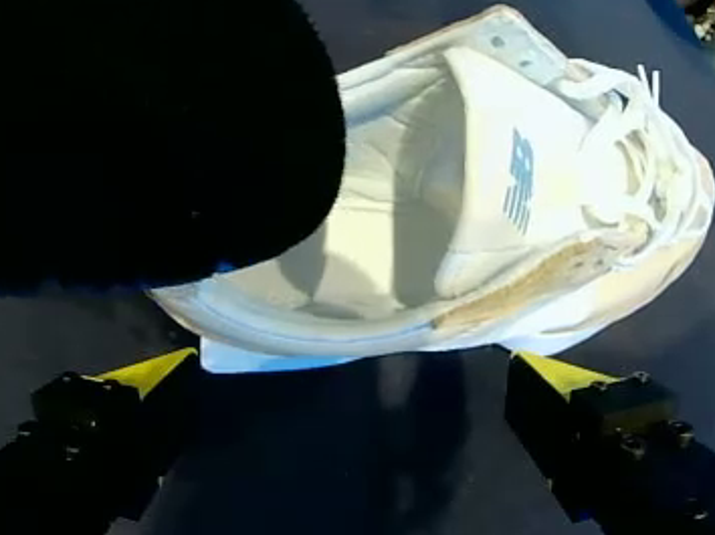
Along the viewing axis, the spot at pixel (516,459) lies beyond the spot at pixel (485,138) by 10 cm.
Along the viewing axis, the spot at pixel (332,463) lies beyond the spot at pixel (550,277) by 8 cm.
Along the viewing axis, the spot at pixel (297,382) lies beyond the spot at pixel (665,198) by 5 cm.
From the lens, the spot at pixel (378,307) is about 17 cm away.
